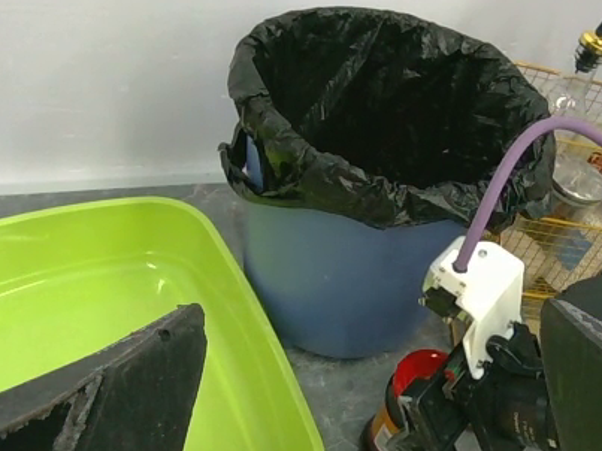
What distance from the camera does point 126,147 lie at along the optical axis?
2.355 ft

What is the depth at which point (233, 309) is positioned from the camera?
1.849 feet

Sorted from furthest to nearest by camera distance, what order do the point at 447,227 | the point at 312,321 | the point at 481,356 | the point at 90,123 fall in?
the point at 90,123
the point at 312,321
the point at 447,227
the point at 481,356

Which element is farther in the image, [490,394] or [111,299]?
[111,299]

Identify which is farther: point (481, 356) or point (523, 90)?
point (523, 90)

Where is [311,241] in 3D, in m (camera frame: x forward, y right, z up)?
(0.454, 0.009, -0.012)

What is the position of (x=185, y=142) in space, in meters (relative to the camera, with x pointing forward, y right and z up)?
(0.735, -0.136, 0.100)

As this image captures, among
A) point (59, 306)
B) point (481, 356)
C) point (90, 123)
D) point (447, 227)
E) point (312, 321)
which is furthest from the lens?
point (90, 123)

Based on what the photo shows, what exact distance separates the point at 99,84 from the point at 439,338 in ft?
1.497

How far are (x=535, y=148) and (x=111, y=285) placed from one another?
1.412 ft

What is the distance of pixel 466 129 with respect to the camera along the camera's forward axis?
534 mm

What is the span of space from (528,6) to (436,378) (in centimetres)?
55.8

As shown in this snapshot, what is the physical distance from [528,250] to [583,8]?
14.27 inches

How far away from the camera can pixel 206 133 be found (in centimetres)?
73.4

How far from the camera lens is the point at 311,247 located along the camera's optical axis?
0.460 metres

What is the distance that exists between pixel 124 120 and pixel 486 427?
0.523 metres

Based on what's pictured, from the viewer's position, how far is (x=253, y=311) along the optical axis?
0.529m

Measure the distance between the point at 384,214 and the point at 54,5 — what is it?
1.315 feet

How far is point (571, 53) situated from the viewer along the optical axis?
78.8 centimetres

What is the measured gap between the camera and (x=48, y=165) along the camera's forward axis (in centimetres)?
71.0

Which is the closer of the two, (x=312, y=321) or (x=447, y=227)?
(x=447, y=227)

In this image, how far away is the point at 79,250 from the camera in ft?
1.989

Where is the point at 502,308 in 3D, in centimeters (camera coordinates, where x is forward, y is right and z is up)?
(33.9, 12.1, -5.0)
